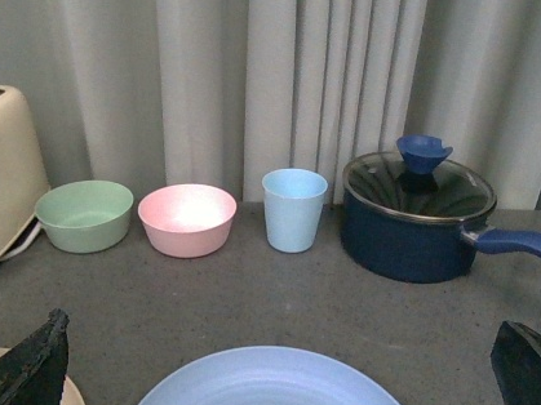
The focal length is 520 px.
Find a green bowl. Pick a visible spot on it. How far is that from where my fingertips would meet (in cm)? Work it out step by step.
Where the fingertips would meet: pixel (274, 335), depth ≈ 10.0 cm
Green bowl: pixel (100, 200), depth ≈ 67.7 cm
Ahead = object depth − fingertip depth = 67.7 − 10.0 = 57.7 cm
Right of the fingertips ≈ -18.4 cm
Down from the fingertips ≈ -4.9 cm
Straight-line distance = √(ahead² + right² + down²) = √(57.7² + (-18.4)² + (-4.9)²) = 60.8 cm
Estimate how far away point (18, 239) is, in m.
0.621
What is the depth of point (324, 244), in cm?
62.5
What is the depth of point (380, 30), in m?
0.590
